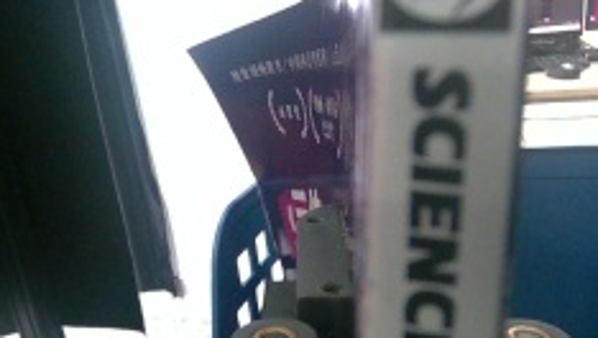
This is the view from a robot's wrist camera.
Q: What's the depth of the surface at x=583, y=175 in this frame? Use metres.
A: 0.22 meters
Q: Please estimate how far the surface at x=571, y=185 lies from the surface at x=37, y=177. Use metres.
A: 1.39 meters
Q: What is the depth value of the surface at x=67, y=290? Use metres.
A: 1.49 meters
Q: Please report the distance between the lens and the surface at x=29, y=177. Use metres.
A: 1.40 meters
Q: From the camera's point of view, which is nearer: the surface at x=37, y=177 or the surface at x=530, y=272?
A: The surface at x=530, y=272
Q: What's the distance to the surface at x=159, y=213 from the camera position? Use metres.
A: 1.86 meters
Q: Tell me the distance from the camera to the surface at x=571, y=185. Use metres.
A: 0.22 meters
